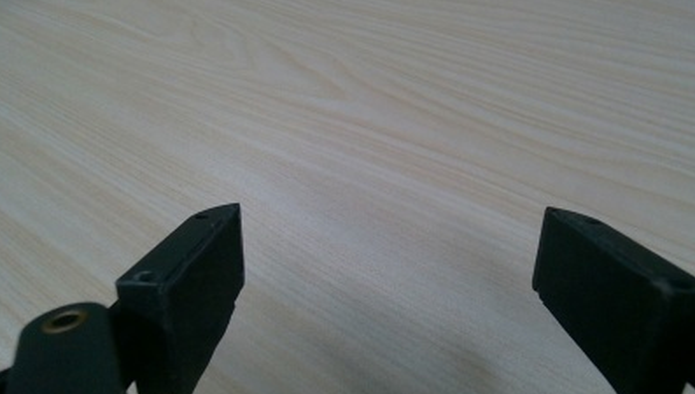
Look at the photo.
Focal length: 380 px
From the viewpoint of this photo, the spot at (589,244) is 0.076 meters away.
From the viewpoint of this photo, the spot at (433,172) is 0.167 meters away.
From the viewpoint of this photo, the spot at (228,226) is 0.087 meters away.
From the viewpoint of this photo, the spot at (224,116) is 0.189 meters away.
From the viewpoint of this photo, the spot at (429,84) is 0.202 meters away.
